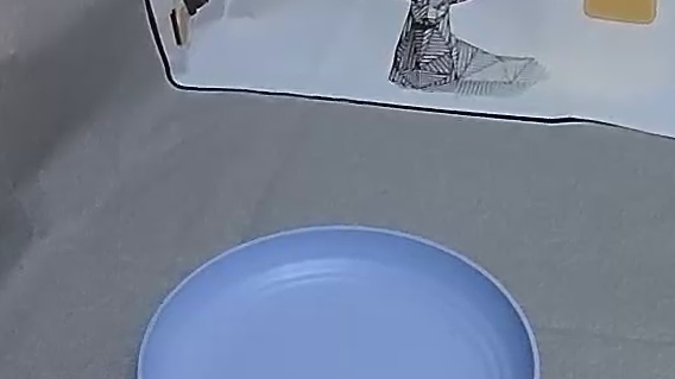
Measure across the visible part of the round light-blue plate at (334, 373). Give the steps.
Actual span ≈ 19.6 cm
Edges: (137, 376), (538, 376)
Span in pixels = 538 − 137 = 401 px
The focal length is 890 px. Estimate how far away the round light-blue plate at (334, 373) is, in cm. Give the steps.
Distance from the camera = focal length × actual span ÷ span in pixels = 890 × 19.6 ÷ 401 = 43.5 cm
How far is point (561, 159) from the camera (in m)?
0.60
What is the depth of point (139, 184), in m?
0.57
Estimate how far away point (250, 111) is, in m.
0.64
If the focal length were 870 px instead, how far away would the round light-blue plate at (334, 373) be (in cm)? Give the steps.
Distance from the camera = focal length × actual span ÷ span in pixels = 870 × 19.6 ÷ 401 = 42.5 cm
